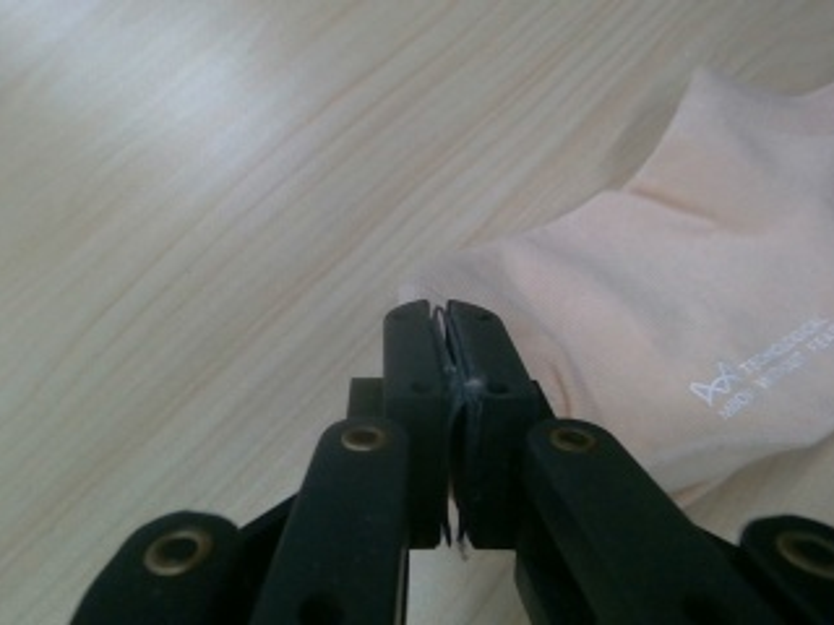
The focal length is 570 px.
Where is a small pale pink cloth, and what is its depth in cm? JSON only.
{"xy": [715, 305], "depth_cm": 14.5}
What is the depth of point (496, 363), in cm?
8.7
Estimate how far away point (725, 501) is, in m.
0.122
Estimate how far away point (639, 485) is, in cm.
6.2
